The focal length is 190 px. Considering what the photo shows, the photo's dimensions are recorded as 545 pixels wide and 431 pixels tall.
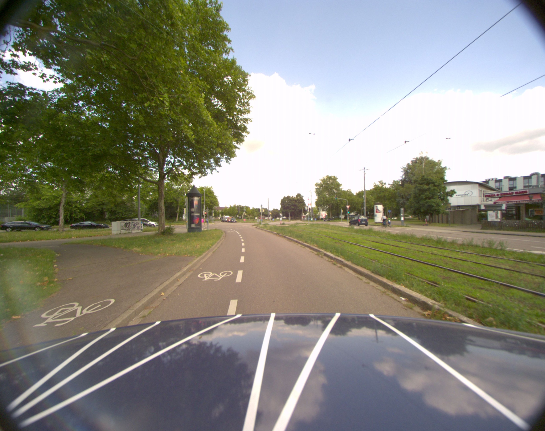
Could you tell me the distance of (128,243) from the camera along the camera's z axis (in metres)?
11.6

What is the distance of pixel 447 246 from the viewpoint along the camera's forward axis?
941 centimetres

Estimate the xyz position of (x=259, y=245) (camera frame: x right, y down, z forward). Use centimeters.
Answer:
(-79, 162, 1122)

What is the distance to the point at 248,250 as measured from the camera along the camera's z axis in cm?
953

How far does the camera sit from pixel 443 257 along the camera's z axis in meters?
7.71

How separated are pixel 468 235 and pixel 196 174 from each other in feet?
83.0

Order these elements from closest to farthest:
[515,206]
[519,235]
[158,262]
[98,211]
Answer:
[158,262] → [519,235] → [515,206] → [98,211]

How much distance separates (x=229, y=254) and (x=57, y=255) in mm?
7785

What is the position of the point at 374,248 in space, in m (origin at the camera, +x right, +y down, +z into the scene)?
(5.32, 1.59, 10.08)

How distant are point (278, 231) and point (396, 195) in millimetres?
54151

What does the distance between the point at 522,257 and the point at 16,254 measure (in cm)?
2098

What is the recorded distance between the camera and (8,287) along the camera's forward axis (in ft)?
13.6

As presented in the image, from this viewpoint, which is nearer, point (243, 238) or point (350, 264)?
point (350, 264)

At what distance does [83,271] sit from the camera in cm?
590

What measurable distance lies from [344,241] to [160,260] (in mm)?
10600

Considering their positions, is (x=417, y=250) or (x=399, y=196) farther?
(x=399, y=196)

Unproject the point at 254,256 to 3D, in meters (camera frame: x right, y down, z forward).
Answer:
(-0.80, 1.62, 8.03)

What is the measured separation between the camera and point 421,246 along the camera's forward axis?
1015 cm

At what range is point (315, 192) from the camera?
78491mm

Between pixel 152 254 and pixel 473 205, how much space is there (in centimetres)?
6703

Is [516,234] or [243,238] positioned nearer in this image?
[243,238]

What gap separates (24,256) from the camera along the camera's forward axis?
841 cm

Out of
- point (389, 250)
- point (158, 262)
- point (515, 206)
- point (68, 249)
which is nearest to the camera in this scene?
point (158, 262)
